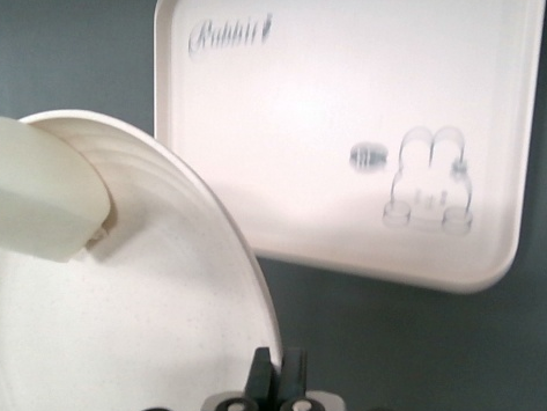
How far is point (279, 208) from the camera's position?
35.4 centimetres

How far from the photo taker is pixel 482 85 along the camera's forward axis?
26.6 centimetres

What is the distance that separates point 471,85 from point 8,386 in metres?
0.303

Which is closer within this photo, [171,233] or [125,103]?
[171,233]

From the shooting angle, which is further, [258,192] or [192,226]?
[258,192]

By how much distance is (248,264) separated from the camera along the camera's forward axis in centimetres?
14.7

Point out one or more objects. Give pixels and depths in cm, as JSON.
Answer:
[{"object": "plate", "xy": [78, 361], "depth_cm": 21.3}]

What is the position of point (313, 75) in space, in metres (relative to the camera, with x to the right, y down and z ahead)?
(0.030, -0.094, 0.329)

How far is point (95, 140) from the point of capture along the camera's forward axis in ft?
0.600

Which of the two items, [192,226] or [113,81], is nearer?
[192,226]

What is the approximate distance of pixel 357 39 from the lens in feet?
1.012

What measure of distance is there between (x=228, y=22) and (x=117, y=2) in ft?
0.447

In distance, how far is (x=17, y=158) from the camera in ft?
0.558

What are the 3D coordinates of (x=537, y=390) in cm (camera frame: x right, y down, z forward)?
(16.5, 11.6, 26.4)

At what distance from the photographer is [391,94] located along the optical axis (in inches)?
11.75

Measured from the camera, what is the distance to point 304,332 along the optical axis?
0.352 metres

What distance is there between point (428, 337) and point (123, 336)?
202 millimetres

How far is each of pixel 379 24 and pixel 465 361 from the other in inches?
9.15
